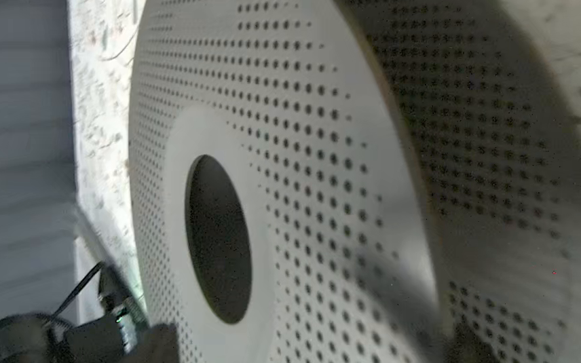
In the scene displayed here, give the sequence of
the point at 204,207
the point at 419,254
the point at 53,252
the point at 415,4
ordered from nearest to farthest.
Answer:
the point at 419,254 < the point at 415,4 < the point at 204,207 < the point at 53,252

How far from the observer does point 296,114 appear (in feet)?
0.358

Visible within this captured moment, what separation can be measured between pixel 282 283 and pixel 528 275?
7.3cm

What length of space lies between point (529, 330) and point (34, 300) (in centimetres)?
80.5

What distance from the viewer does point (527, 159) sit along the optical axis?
0.436 feet

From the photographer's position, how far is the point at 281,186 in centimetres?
12.1

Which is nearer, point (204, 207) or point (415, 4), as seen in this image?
point (415, 4)

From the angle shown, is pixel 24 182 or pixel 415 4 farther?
pixel 24 182

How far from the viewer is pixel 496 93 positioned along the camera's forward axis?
0.135 m

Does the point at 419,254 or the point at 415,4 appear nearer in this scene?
the point at 419,254

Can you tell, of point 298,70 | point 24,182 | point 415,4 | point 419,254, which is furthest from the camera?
point 24,182

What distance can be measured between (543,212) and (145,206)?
0.167 m

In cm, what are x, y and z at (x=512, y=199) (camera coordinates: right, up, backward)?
(6.7, -0.4, -13.8)

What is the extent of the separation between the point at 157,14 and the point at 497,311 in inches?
6.28

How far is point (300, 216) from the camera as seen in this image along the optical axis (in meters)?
0.116

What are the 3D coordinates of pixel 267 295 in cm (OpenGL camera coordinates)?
(-0.6, -2.9, -13.7)

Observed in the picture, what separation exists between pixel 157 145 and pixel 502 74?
0.138 metres

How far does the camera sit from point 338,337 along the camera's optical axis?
110mm

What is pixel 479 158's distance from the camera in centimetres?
14.3

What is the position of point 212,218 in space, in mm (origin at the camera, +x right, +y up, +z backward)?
(-29, -11, -177)

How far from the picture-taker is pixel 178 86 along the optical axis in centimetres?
16.9

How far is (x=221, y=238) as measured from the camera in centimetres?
17.5

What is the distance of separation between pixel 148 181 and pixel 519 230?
15.5 centimetres
